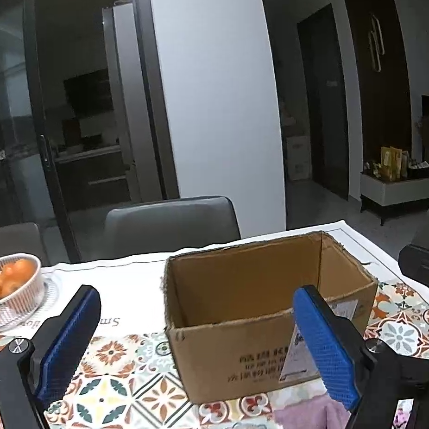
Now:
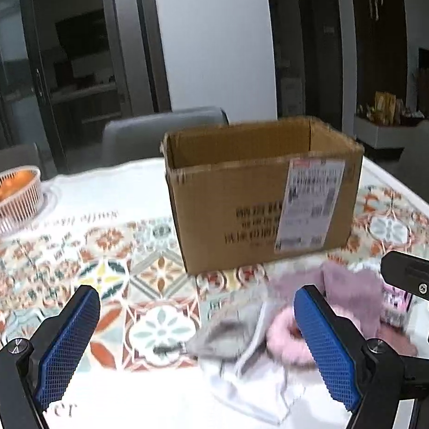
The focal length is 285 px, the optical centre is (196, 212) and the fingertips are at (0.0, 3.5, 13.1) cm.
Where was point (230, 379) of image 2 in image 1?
out of view
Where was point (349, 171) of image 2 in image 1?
[361, 307]
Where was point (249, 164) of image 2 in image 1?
[252, 320]
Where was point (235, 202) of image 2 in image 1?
[238, 351]
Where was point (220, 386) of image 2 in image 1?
out of view
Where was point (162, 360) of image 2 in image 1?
out of view
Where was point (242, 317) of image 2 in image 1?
out of view
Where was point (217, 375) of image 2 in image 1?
out of view
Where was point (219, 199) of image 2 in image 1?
[221, 350]
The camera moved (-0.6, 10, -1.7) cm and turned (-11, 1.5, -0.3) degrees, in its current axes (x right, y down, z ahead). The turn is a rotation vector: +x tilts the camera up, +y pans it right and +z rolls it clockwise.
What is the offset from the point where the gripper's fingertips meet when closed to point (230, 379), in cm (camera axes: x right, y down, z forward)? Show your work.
In image 1: out of view, so can't triangulate
Estimated depth: about 23.4 cm
Right of the camera: about 3.2 cm
Down from the camera: about 15.8 cm
Offset = (right, down, depth) - fingertips = (3.2, 15.8, 23.4) - (0.0, 3.5, 13.1) = (3.2, 12.3, 10.3) cm
If I closed now, would that point be between the fingertips? no
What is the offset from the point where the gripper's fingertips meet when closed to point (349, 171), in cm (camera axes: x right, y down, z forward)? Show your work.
In image 1: (361, 307)
Lens distortion: too large to triangulate
Estimated depth: about 29.8 cm
Right of the camera: about 17.8 cm
Down from the camera: about -4.8 cm
Offset = (right, down, depth) - fingertips = (17.8, -4.8, 29.8) - (0.0, 3.5, 13.1) = (17.8, -8.3, 16.7) cm
If I closed now, would that point be between the fingertips? no
